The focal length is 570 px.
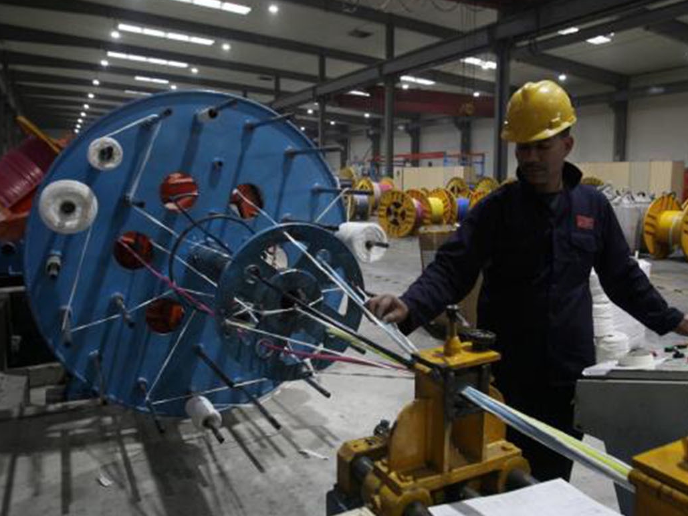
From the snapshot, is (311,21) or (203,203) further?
(311,21)

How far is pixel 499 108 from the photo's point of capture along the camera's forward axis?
31.4 feet

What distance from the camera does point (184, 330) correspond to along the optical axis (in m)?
2.38

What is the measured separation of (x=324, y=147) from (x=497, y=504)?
1.87 meters

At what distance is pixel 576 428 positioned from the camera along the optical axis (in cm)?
141

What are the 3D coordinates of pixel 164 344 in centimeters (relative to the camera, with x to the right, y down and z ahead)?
(-75, 36, 238)

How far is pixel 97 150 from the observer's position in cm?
206

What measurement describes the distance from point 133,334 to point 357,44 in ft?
39.0

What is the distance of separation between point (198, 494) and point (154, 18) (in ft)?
36.3

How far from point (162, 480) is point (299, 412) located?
0.82 meters

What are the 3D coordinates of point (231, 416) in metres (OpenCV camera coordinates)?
(-0.56, 0.78, 2.83)

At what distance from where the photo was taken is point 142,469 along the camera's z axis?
232 cm

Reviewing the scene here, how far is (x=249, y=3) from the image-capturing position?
34.0ft

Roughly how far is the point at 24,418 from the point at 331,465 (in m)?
1.52

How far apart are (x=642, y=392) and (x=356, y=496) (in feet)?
2.19

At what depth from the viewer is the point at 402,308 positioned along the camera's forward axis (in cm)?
146

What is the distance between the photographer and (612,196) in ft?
31.3

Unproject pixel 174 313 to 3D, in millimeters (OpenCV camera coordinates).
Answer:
(-721, 238, 2446)

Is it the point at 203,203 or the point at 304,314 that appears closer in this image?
the point at 304,314

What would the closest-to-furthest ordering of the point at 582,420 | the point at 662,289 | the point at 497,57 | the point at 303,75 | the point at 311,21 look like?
the point at 582,420 → the point at 662,289 → the point at 497,57 → the point at 311,21 → the point at 303,75

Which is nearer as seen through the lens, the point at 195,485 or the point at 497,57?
the point at 195,485

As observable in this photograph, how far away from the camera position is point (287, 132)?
2.56 metres

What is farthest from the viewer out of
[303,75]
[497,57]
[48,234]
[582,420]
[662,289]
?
[303,75]
